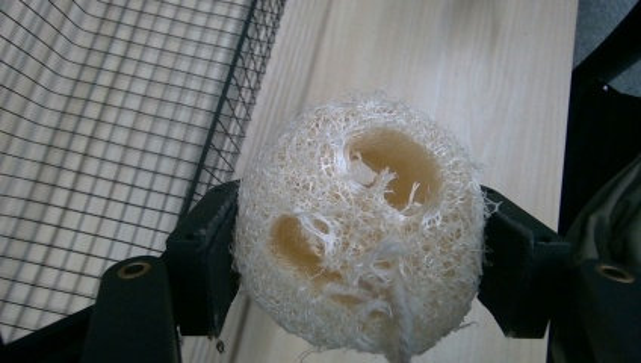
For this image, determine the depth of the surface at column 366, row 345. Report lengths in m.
0.070 metres
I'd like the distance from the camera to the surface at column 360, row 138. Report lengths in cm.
8.0 centimetres
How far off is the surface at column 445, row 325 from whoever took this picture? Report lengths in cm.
7.1 centimetres
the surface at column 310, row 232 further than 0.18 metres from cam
Nope
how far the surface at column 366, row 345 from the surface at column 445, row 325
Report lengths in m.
0.018 metres
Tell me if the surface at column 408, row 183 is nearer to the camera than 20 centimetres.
Yep
